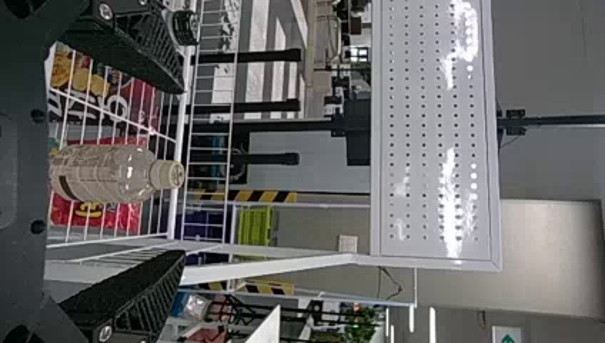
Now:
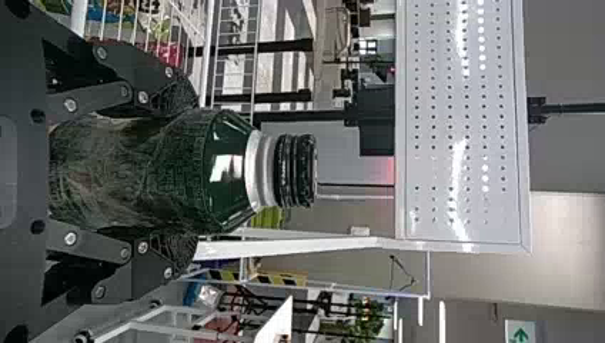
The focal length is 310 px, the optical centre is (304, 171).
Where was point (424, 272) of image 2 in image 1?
[412, 281]
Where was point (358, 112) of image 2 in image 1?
[345, 122]
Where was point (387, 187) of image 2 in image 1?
hidden
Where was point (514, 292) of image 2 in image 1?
[500, 299]
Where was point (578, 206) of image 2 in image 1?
[561, 213]
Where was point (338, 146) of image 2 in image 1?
[327, 156]
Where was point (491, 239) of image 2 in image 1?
[463, 255]
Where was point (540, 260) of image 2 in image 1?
[524, 268]
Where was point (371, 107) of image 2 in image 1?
[358, 118]
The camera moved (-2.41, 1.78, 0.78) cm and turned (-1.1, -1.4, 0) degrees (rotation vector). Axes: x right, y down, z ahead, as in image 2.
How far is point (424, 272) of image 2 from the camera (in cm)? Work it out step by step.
In image 1: (412, 281)
Lens distortion: small
With the camera's turn undone = (412, 281) rotated by (1.1, 1.4, 0) degrees = (420, 275)
Parallax in x = 420 - 424 = -4 px, too small to triangulate
Depth ≈ 176.7 cm
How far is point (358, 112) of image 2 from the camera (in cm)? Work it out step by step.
In image 1: (345, 122)
Lens distortion: small
With the camera's turn undone = (345, 122) rotated by (1.1, 1.4, 0) degrees = (353, 116)
Parallax in x = 353 - 358 = -5 px, too small to triangulate
Depth ≈ 141.4 cm
